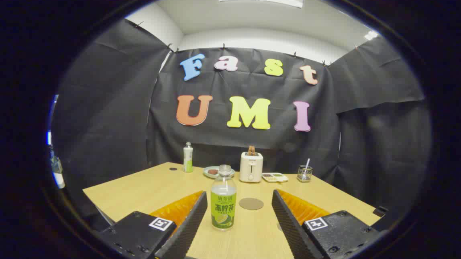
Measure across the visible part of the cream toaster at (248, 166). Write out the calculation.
Physical size ~ 12.3 cm
Edges: (240, 166), (262, 167)
Size in the image = sqrt((262 - 240)**2 + (167 - 166)**2) = 22 px
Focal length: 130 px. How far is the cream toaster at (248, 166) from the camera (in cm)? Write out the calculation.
Distance = focal length * physical size / size in the image = 130 * 12.3 / 22 = 72.7 cm
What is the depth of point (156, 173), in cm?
61.6
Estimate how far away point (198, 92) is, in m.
1.005
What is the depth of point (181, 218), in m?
0.081
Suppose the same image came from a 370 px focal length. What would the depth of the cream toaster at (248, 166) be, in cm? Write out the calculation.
Distance = focal length * physical size / size in the image = 370 * 12.3 / 22 = 206.9 cm
